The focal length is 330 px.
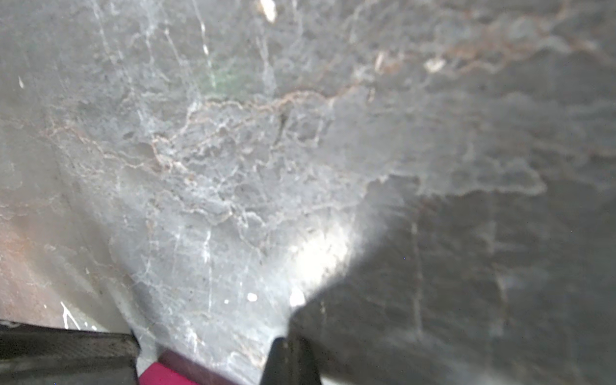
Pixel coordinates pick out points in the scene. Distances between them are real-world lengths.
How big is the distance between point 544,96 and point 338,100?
0.035 meters

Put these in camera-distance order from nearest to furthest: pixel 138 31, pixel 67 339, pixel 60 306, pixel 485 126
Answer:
1. pixel 485 126
2. pixel 138 31
3. pixel 67 339
4. pixel 60 306

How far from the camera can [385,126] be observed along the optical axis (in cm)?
6.6

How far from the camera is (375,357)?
0.088 m

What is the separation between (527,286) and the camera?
65 mm

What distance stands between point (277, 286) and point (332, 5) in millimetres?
69

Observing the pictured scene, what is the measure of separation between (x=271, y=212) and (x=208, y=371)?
75mm

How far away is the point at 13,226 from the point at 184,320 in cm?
12.3

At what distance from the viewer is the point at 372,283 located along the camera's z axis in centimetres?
8.0

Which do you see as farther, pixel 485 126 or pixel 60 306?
pixel 60 306

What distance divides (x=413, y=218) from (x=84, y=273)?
150 mm

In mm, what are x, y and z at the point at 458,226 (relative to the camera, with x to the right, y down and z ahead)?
(29, 6, 66)

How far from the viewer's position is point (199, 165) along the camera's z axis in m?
0.092

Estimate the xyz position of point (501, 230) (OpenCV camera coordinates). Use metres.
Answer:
(0.036, 0.006, 0.063)

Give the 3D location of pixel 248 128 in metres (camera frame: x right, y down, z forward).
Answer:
(-0.015, -0.015, 0.081)

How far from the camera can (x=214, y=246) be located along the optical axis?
10.2cm

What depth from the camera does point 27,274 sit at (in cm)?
18.4

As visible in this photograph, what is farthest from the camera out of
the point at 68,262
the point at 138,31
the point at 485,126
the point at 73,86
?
the point at 68,262

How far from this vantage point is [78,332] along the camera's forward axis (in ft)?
0.447

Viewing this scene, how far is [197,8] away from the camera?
75mm

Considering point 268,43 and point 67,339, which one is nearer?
point 268,43

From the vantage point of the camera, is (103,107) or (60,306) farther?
(60,306)

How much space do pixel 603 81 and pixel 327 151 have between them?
0.046m
